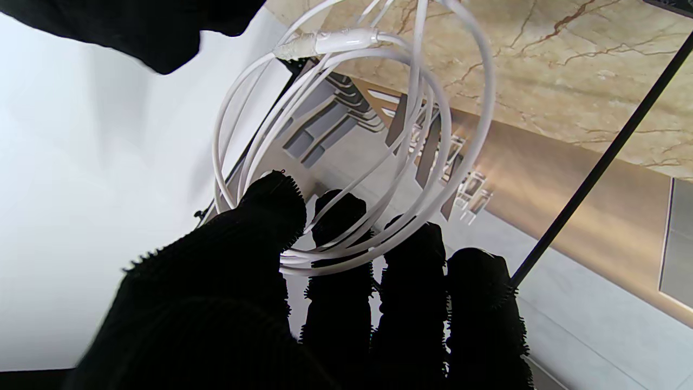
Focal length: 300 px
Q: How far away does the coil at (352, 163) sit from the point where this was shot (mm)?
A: 742
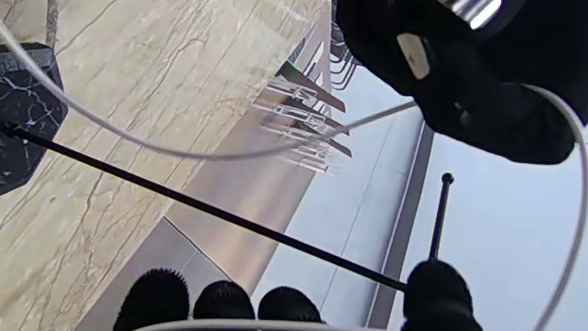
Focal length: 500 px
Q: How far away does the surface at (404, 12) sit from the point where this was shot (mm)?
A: 155
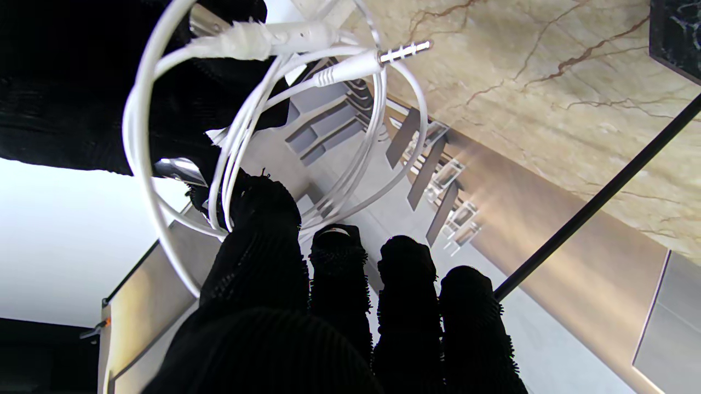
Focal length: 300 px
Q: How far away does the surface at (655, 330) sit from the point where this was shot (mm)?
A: 324
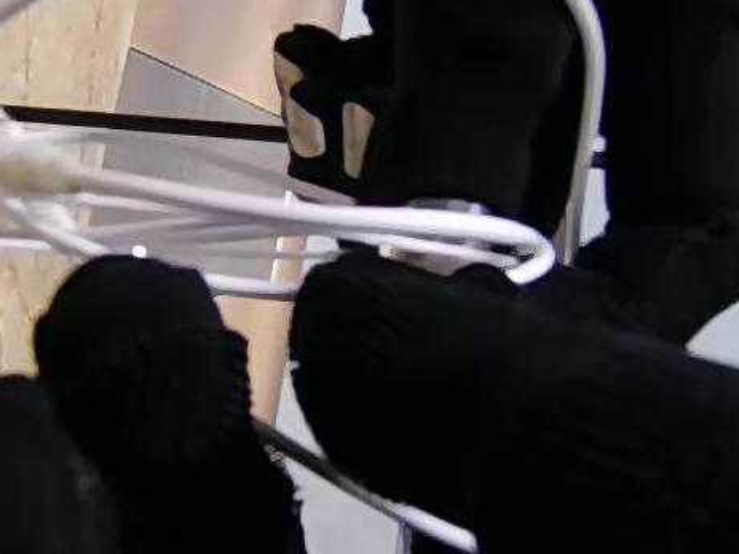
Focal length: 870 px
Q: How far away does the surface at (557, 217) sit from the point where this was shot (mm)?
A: 152
